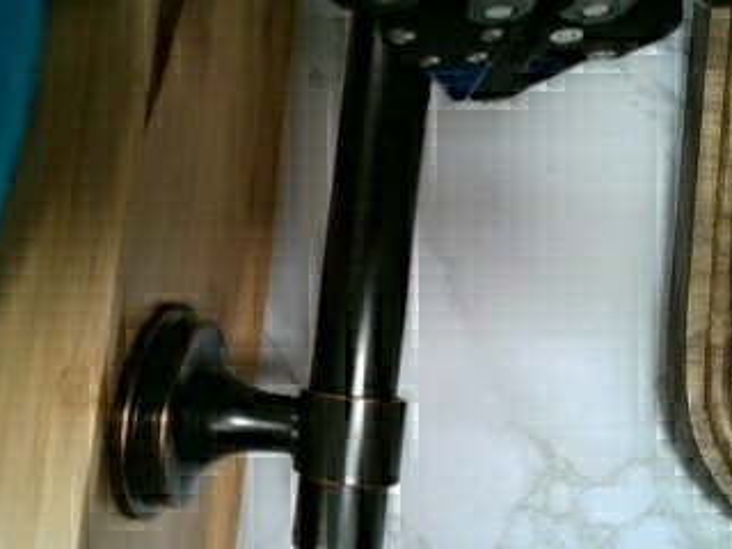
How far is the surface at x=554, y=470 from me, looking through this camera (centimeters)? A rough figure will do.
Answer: 24 cm.
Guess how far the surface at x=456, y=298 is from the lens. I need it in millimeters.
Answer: 247 mm.
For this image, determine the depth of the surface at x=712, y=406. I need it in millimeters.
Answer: 225 mm.
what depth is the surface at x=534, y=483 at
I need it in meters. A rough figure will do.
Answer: 0.24 m.
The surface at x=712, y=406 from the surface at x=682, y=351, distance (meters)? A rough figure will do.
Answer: 0.02 m.
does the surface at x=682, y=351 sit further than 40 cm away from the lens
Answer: No.
